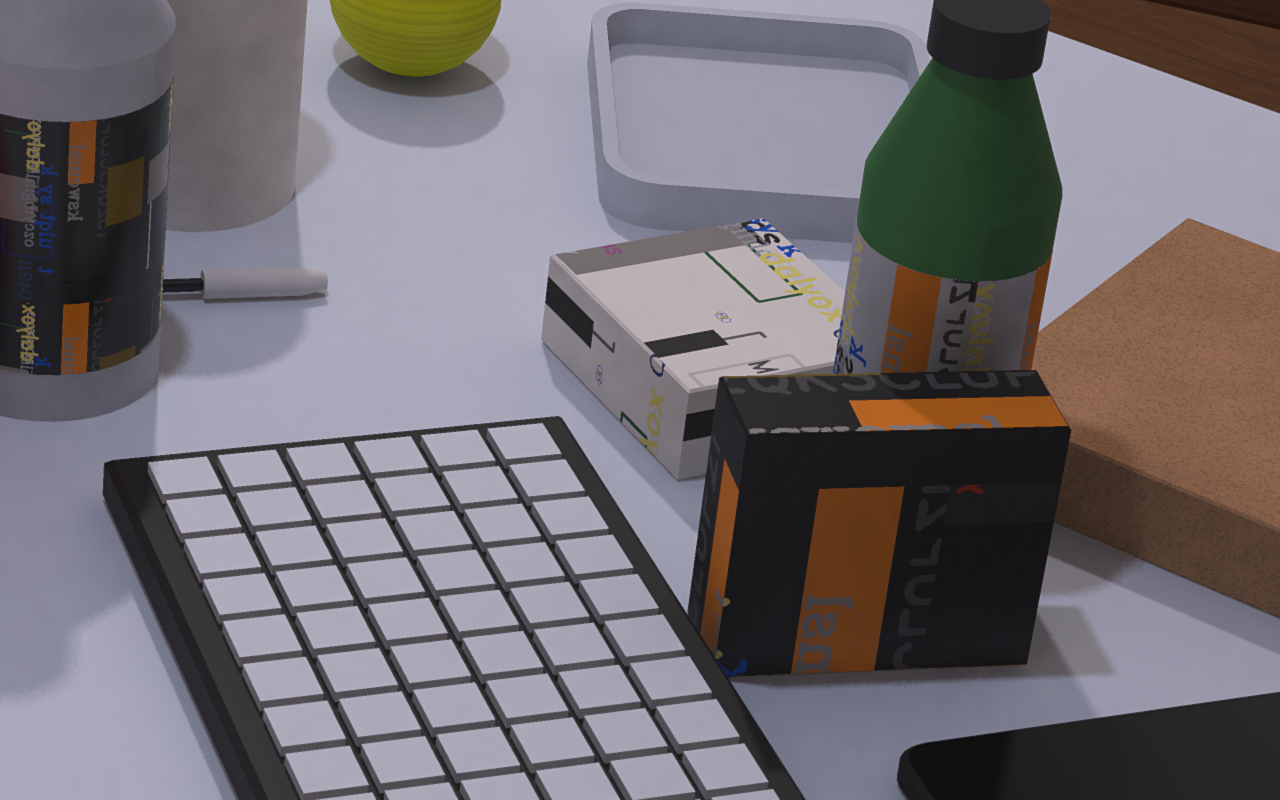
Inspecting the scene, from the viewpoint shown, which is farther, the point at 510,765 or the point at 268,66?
the point at 268,66

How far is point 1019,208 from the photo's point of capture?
1008mm

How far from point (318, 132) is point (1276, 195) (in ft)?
1.03

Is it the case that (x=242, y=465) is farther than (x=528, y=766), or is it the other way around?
(x=242, y=465)

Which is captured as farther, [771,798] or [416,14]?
[416,14]

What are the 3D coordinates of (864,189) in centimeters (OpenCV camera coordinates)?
(5.8, -5.5, 102.5)

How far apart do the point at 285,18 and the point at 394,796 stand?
1.053 ft

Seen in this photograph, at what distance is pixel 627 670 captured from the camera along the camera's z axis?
992mm

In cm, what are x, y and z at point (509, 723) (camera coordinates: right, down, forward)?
(-3.2, 7.9, 96.5)

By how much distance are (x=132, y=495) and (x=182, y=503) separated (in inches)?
0.60

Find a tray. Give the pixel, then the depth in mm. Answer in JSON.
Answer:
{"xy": [741, 114], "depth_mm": 1293}

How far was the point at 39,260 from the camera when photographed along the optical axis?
106.4 cm

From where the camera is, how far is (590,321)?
112.7cm

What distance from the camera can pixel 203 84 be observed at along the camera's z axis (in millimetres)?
1167

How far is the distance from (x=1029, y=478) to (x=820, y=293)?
150mm

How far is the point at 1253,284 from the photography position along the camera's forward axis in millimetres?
1178

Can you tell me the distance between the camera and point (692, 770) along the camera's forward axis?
0.95m

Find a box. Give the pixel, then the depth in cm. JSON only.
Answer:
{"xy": [876, 520], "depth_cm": 100.2}

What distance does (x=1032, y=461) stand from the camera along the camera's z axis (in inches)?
39.48
